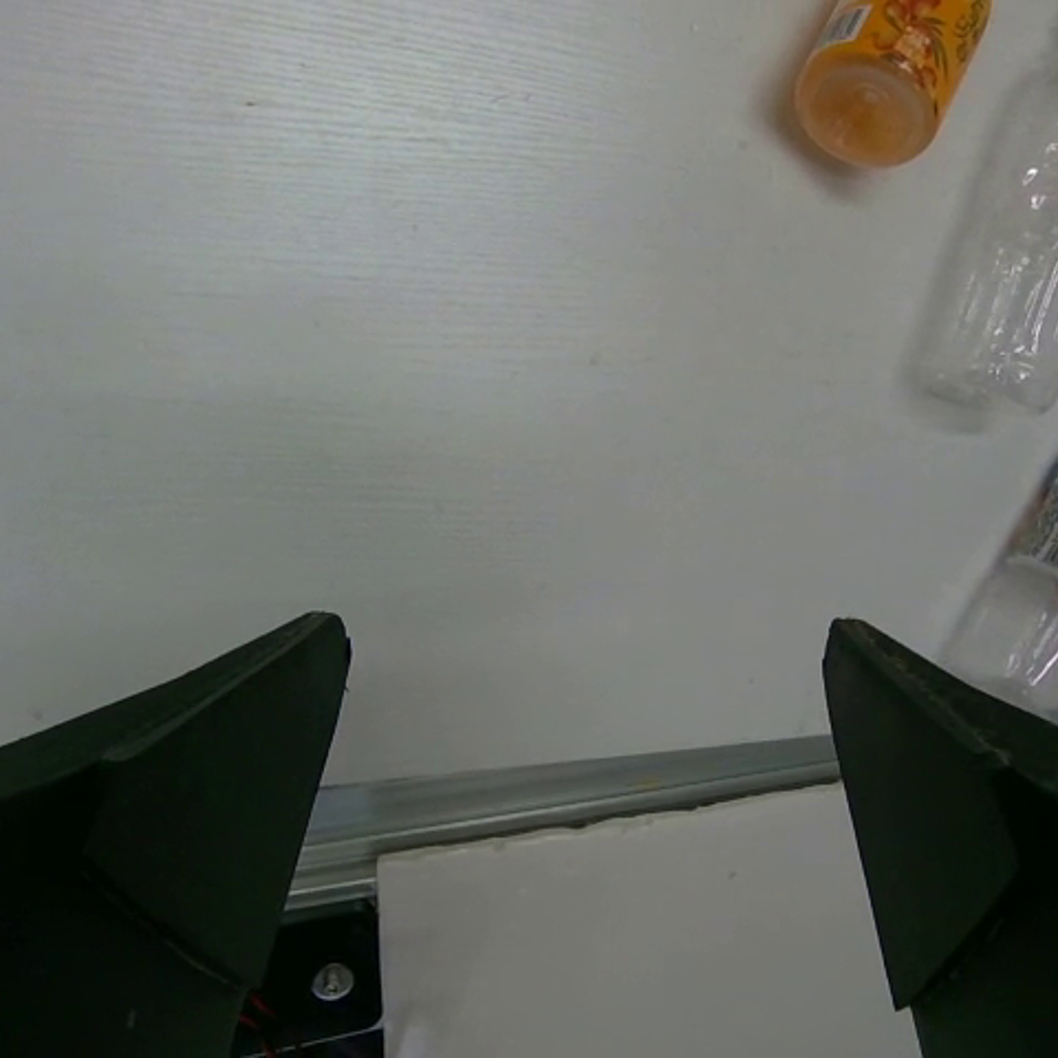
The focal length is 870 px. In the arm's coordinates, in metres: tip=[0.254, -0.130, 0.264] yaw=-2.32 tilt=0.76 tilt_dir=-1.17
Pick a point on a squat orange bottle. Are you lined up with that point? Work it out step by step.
Squat orange bottle: pixel (880, 78)
Going straight down, the gripper lands at: (397, 466)
Gap right in the image: about 0.189 m
Gap up in the image: about 0.157 m
Image right, in the arm's axes = (cos(yaw), sin(yaw)) = (cos(-2.32), sin(-2.32)) = (-0.681, -0.732)
Image up, in the arm's axes = (-sin(yaw), cos(yaw)) = (0.732, -0.681)
Move = gap right * image right + gap up * image up = 0.189 * (-0.681, -0.732) + 0.157 * (0.732, -0.681) = (-0.014, -0.245) m
New position = tip + move = (0.254, -0.130) + (-0.014, -0.245) = (0.240, -0.375) m
Distance to move = sqrt((-0.014)^2 + (-0.245)^2) = 0.245 m
Lined up (within 0.02 m)? 0.245 >= 0.02, so no
